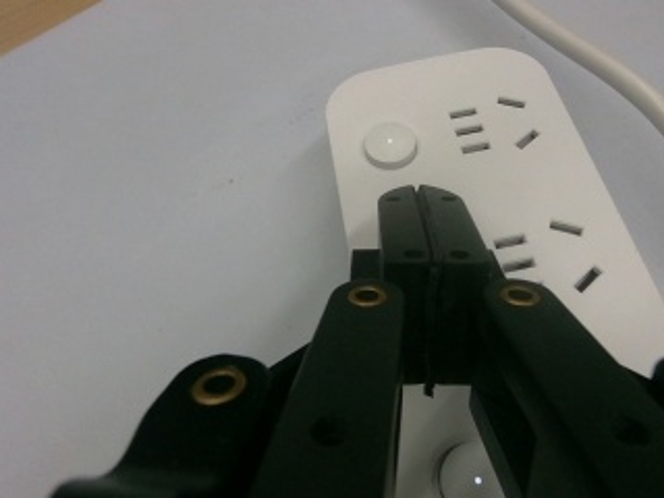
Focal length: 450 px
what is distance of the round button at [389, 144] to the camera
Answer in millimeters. approx. 129 millimeters
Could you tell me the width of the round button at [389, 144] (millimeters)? approx. 15 millimeters
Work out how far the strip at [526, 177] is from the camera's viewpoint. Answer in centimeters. approx. 12.1 centimeters
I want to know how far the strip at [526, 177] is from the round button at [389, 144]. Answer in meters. approx. 0.039 meters
